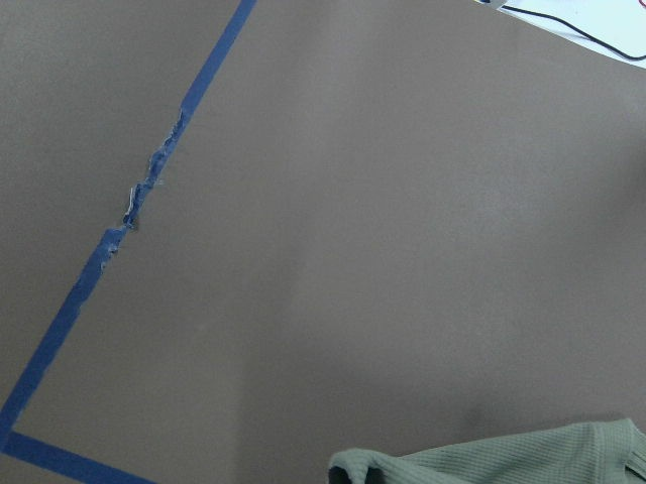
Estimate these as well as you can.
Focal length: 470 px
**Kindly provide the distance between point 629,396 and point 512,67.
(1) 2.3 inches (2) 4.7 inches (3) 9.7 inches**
(3) 9.7 inches

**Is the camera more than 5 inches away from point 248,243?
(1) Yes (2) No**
(1) Yes

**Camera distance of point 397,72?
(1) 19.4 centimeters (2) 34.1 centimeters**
(2) 34.1 centimeters

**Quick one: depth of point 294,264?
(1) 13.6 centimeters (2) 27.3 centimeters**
(2) 27.3 centimeters

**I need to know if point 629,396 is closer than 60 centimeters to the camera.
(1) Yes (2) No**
(1) Yes

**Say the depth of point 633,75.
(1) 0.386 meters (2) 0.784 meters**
(1) 0.386 meters

